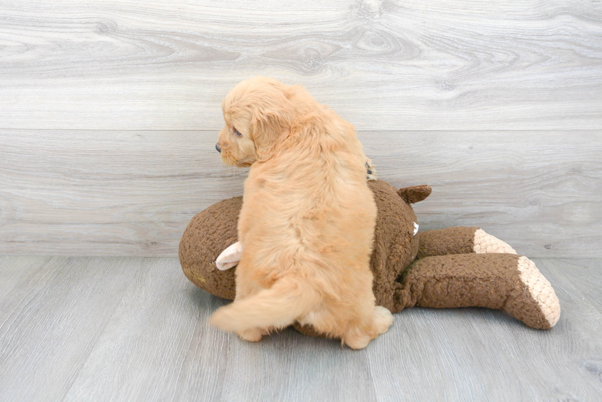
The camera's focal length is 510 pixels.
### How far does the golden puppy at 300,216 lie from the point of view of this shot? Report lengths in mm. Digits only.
591

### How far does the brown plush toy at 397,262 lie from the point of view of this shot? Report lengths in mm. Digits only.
716

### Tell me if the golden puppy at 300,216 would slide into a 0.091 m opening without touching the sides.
no

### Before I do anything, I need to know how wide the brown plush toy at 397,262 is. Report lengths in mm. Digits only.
175

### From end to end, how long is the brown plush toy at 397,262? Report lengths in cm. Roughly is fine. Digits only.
53

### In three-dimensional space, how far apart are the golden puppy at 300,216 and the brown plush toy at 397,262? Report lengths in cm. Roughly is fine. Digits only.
20

